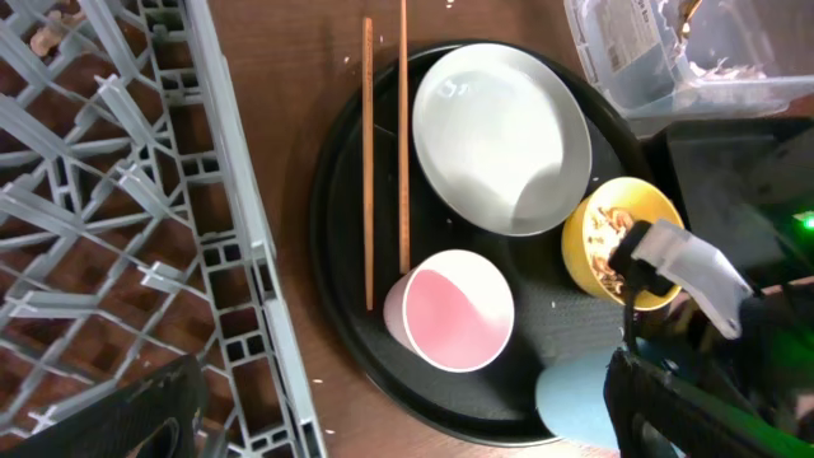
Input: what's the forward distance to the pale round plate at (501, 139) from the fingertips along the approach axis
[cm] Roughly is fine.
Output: 33 centimetres.
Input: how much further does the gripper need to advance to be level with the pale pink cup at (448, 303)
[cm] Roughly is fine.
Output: 19 centimetres.
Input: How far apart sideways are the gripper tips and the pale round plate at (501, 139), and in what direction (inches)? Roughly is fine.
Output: Right: 3 inches.
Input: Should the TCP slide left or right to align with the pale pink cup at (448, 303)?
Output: Right.
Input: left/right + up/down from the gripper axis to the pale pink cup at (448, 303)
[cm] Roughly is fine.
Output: Right: 3 centimetres, then down: 12 centimetres.
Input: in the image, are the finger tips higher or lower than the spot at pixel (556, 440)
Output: Higher.
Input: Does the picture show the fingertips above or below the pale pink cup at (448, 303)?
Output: Below.
